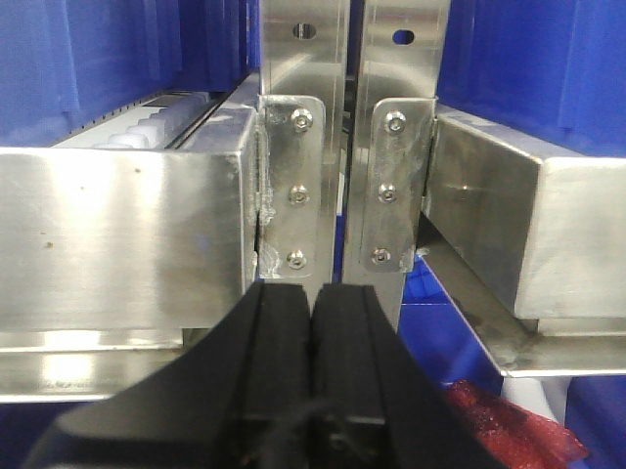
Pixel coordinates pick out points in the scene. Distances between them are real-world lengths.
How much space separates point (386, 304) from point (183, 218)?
0.240 meters

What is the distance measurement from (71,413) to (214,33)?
0.586 metres

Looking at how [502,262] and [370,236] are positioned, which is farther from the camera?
[370,236]

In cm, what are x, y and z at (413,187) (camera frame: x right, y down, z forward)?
(7.5, -1.8, 32.6)

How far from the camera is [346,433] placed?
0.068m

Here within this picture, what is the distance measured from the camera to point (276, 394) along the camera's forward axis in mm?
74

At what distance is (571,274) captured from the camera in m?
0.211

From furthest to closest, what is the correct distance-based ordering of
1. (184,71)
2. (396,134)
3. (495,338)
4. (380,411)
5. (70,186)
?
1. (184,71)
2. (396,134)
3. (495,338)
4. (70,186)
5. (380,411)

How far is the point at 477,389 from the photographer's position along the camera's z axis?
0.948m

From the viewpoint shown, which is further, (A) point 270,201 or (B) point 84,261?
(A) point 270,201

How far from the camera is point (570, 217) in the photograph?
0.658 feet

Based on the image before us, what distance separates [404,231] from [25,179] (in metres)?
0.245

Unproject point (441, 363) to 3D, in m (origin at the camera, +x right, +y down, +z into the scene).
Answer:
(0.277, 0.299, 0.960)

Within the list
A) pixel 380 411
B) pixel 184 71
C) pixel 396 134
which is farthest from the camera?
pixel 184 71

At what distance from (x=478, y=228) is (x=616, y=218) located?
7.4cm

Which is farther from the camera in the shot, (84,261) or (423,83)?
(423,83)

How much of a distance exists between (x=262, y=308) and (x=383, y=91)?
0.206 metres

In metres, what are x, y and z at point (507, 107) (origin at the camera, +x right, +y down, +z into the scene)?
(0.147, -0.075, 0.347)

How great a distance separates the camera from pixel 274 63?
232mm

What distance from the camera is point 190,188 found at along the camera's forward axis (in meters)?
0.173

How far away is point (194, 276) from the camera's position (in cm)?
18.5

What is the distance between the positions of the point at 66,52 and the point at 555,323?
0.303 m

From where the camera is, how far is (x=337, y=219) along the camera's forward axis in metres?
0.324
